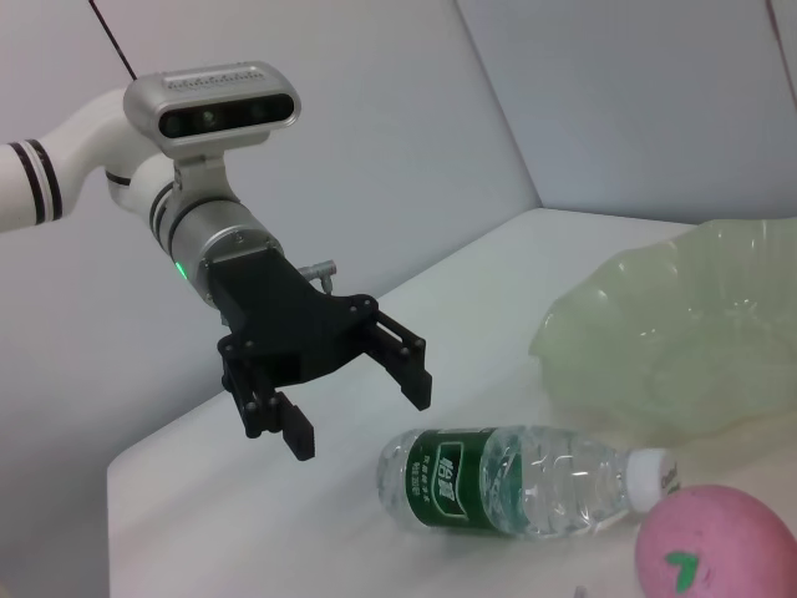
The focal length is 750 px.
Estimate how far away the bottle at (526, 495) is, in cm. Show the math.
Physical span ≈ 6.1 cm
Edge pixels: (524, 536), (531, 426)
Span in the image = √((531 − 524)² + (536 − 426)²) = 110 px
Distance from the camera = focal length × physical span ÷ span in the image = 750 × 6.1 ÷ 110 = 41.6 cm
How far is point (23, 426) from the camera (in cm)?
82.2
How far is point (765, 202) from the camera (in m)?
0.648
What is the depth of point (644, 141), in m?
0.738
